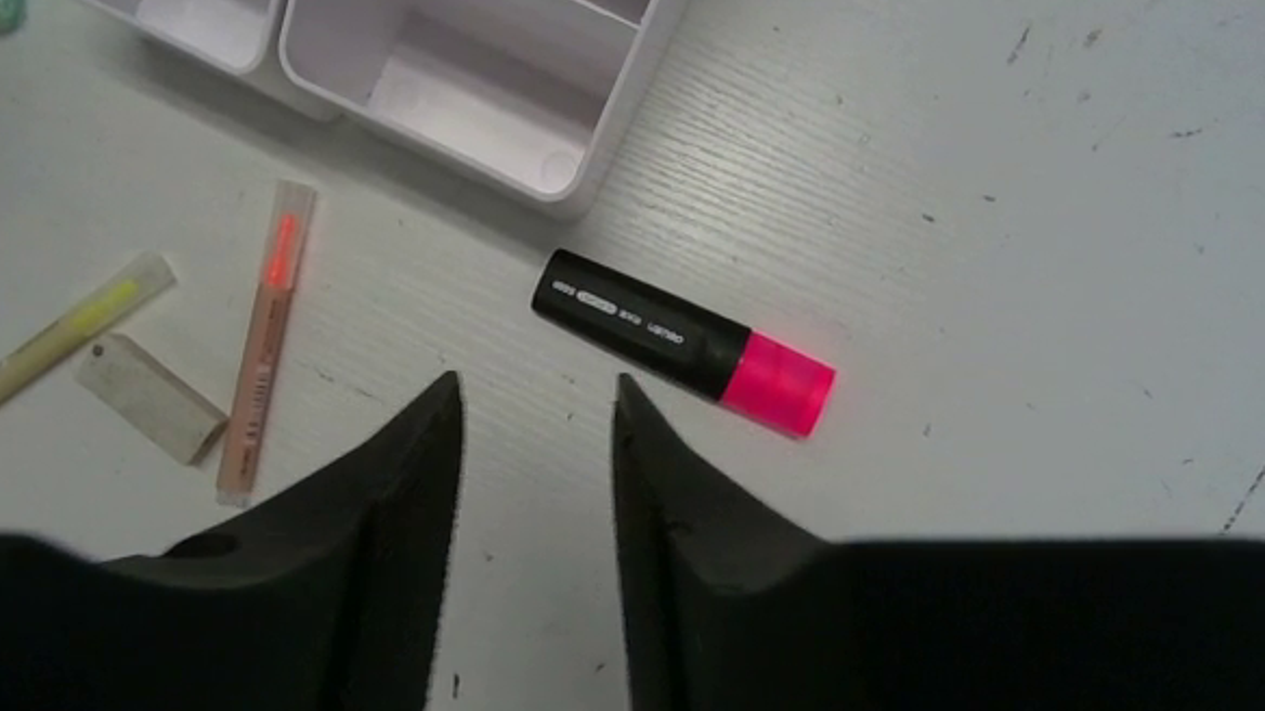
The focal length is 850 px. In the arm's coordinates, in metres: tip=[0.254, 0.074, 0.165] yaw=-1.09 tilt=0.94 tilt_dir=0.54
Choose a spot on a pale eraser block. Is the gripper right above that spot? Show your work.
Pale eraser block: pixel (141, 391)
Going straight down, the gripper lands at: (586, 367)
Gap right in the image ≈ -0.160 m
Gap up in the image ≈ -0.011 m
Image right, in the arm's axes = (cos(yaw), sin(yaw)) = (cos(-1.09), sin(-1.09)) = (0.462, -0.887)
Image up, in the arm's axes = (-sin(yaw), cos(yaw)) = (0.887, 0.462)
Move = gap right × image right + gap up × image up = -0.160 × (0.462, -0.887) + (-0.011) × (0.887, 0.462) = (-0.084, 0.137) m
Target = tip + move = (0.254, 0.074) + (-0.084, 0.137) = (0.170, 0.211) m
Length of the move = √((-0.084)² + 0.137²) = 0.161 m
Lined up (within 0.02 m)? 0.161 ≥ 0.02, so no
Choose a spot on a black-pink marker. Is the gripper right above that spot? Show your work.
Black-pink marker: pixel (655, 328)
Going straight down, the gripper lands at: (586, 367)
Gap right in the image ≈ 0.024 m
Gap up in the image ≈ 0.014 m
Image right, in the arm's axes = (cos(yaw), sin(yaw)) = (cos(-1.09), sin(-1.09)) = (0.462, -0.887)
Image up, in the arm's axes = (-sin(yaw), cos(yaw)) = (0.887, 0.462)
Move = gap right × image right + gap up × image up = 0.024 × (0.462, -0.887) + 0.014 × (0.887, 0.462) = (0.024, -0.015) m
Target = tip + move = (0.254, 0.074) + (0.024, -0.015) = (0.278, 0.059) m
Length of the move = √(0.024² + (-0.015)²) = 0.028 m
Lined up (within 0.02 m)? 0.028 ≥ 0.02, so no
